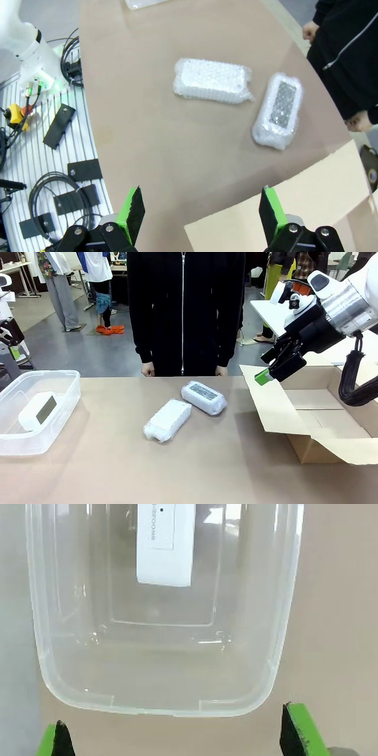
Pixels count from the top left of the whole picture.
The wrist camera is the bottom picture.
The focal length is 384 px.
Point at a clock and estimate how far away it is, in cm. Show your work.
Pixel: (165, 507)
Opposite edges: (137, 506), (195, 508)
Apparent size = sqrt((195 - 137)**2 + (508 - 506)**2) = 58 px
Real size ~ 4.8 cm
Distance from the camera = focal length * real size / apparent size = 384 * 4.8 / 58 = 31.8 cm
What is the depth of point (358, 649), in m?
0.42
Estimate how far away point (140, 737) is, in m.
0.47
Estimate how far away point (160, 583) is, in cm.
33.5
